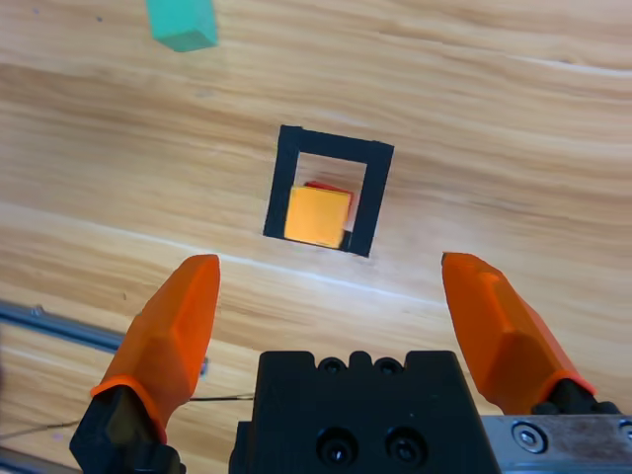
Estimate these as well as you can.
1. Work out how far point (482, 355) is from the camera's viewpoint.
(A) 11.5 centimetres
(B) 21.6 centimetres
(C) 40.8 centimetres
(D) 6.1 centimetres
A
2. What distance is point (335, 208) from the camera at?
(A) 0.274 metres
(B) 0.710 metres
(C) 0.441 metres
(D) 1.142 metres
A
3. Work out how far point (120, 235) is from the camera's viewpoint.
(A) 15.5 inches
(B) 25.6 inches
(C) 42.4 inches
A
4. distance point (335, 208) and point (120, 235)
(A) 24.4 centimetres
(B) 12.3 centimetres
A
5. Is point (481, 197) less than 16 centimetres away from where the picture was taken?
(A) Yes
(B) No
B
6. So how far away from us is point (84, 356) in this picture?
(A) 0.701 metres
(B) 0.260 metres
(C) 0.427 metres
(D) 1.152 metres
C
